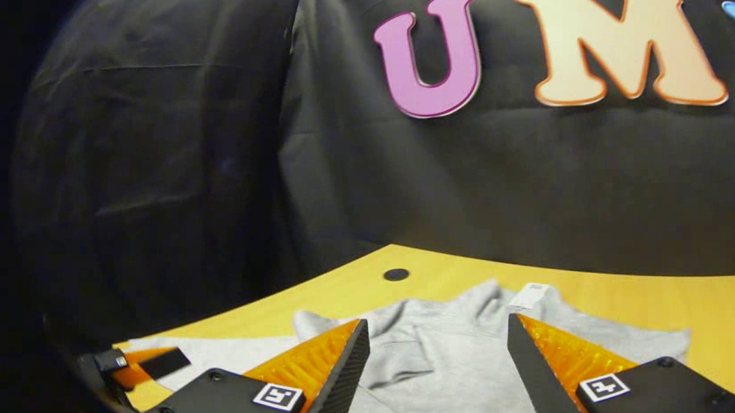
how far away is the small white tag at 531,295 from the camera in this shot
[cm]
Looks like 38.6 centimeters.
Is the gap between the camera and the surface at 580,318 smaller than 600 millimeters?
Yes
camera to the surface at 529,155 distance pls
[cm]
It's 45.2 centimeters away.
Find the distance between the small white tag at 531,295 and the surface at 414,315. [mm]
My estimate is 195 millimeters.
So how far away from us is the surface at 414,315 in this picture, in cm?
Approximately 39.8 centimeters.
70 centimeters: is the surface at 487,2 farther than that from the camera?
No
